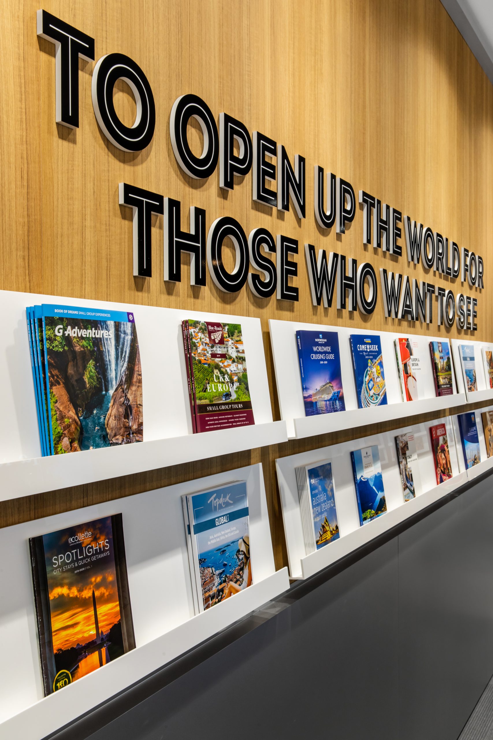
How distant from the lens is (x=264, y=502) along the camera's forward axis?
1.42 meters

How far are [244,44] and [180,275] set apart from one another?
74cm

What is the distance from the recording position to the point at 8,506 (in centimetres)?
93

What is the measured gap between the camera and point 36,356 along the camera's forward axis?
0.90 metres

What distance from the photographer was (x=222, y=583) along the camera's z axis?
4.04ft

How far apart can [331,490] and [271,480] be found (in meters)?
0.27

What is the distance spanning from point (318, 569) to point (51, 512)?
87cm

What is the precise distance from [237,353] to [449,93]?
7.82 feet

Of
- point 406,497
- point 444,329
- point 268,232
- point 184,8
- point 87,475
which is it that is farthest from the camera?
point 444,329

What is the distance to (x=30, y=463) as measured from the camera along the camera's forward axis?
84cm

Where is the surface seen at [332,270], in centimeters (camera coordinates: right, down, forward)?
(30, -35, 183)

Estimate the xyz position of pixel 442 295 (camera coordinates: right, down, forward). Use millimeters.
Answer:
(1033, -393, 2729)

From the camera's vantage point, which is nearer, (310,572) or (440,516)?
(310,572)

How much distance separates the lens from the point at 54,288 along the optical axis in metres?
1.01

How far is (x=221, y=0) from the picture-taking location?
1398 mm

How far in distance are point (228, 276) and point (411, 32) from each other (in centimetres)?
186

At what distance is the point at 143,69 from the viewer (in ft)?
3.90

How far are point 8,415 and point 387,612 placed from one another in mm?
1723

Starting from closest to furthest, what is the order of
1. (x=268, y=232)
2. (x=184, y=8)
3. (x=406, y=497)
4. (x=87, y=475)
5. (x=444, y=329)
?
(x=87, y=475) → (x=184, y=8) → (x=268, y=232) → (x=406, y=497) → (x=444, y=329)

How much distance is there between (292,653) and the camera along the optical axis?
1.51m

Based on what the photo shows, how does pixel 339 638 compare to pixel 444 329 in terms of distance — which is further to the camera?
pixel 444 329

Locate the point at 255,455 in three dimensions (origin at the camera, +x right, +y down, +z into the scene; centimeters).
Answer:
(3, 24, 148)
